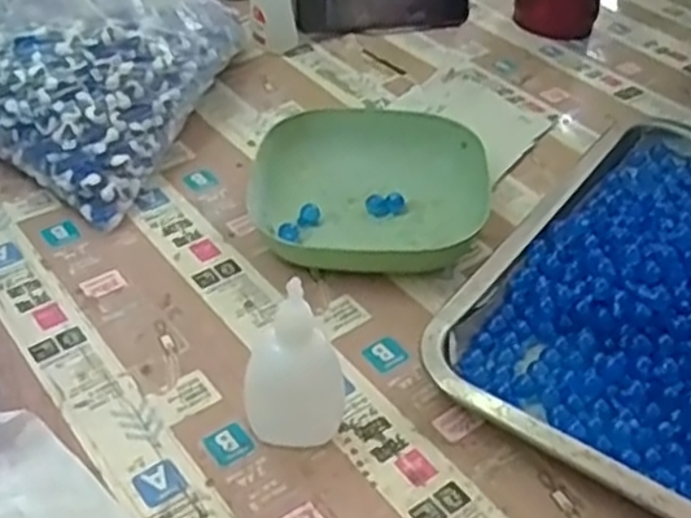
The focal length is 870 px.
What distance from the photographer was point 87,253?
0.511 m

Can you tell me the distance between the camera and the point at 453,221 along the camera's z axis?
0.529 metres

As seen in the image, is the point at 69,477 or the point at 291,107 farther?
the point at 291,107

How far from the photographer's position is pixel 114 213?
0.525 m

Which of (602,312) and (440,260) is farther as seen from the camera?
(440,260)

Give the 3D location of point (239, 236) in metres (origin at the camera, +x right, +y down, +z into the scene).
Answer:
(-0.065, -0.014, 0.528)

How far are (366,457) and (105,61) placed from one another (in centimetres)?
29.4

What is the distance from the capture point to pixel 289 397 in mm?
388

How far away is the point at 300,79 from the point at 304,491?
36.4 centimetres

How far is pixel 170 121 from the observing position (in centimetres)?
56.3

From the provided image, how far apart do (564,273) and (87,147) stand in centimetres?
28.9

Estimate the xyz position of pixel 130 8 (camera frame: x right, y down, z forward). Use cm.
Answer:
(-13.9, -16.2, 55.6)

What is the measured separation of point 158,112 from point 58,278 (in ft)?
0.418

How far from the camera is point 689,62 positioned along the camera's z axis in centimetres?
74.0

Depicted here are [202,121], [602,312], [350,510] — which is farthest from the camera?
[202,121]

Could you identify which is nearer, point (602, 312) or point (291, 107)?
point (602, 312)

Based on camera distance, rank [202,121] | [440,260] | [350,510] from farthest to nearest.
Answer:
[202,121] → [440,260] → [350,510]

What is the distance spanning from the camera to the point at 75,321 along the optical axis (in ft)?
1.541

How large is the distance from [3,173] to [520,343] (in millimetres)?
347

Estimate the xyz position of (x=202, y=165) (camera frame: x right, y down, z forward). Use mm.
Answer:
(-96, -63, 583)

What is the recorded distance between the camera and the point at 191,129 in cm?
61.9

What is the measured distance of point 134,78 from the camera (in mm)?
542

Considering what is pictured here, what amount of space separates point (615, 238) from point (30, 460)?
0.328 m
